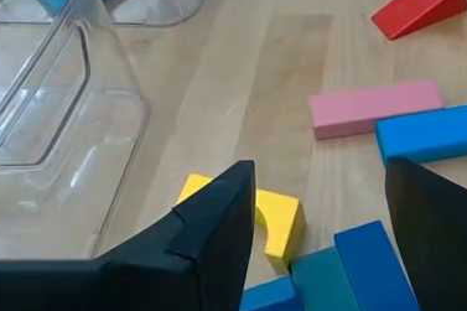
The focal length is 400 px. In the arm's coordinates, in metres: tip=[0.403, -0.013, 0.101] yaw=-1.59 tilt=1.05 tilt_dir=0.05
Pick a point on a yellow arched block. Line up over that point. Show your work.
Yellow arched block: pixel (278, 224)
Where the gripper would land: (329, 285)
Offset right in the image ≈ -0.020 m
Offset up in the image ≈ 0.023 m
Image right, in the arm's axes = (cos(yaw), sin(yaw)) = (cos(-1.59), sin(-1.59)) = (-0.019, -1.000)
Image up, in the arm's axes = (-sin(yaw), cos(yaw)) = (1.000, -0.019)
Move = offset right · image right + offset up · image up = -0.020 · (-0.019, -1.000) + 0.023 · (1.000, -0.019) = (0.023, 0.020) m
New position = tip + move = (0.403, -0.013) + (0.023, 0.020) = (0.426, 0.007) m
Distance to move = √(0.023² + 0.020²) = 0.030 m
Already lined up (within 0.02 m)? 0.030 ≥ 0.02, so no
